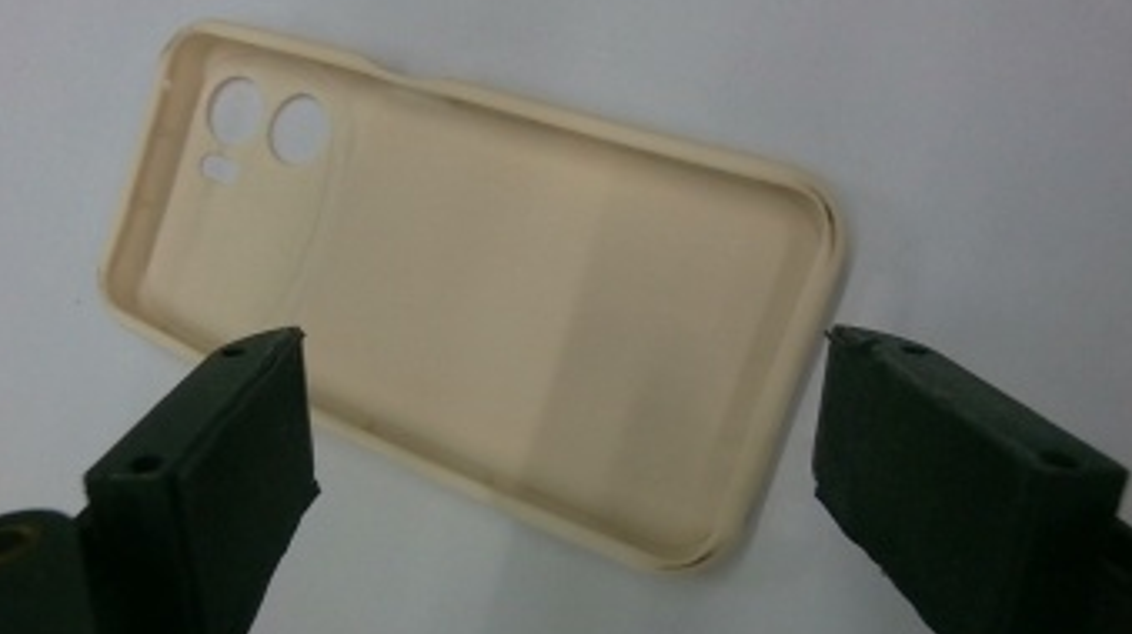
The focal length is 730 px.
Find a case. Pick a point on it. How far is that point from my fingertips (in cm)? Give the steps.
Where the fingertips would meet: at (568, 368), depth ≈ 11.4 cm
Case: at (549, 275), depth ≈ 15.6 cm
Ahead = object depth - fingertip depth = 15.6 - 11.4 = 4.2 cm
Right of the fingertips ≈ -0.1 cm
Down from the fingertips ≈ -1.7 cm
Total distance = √(ahead² + right² + down²) = √(4.2² + (-0.1)² + (-1.7)²) = 4.5 cm
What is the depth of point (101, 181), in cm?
20.4
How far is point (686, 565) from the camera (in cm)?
13.9
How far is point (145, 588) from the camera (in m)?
0.065
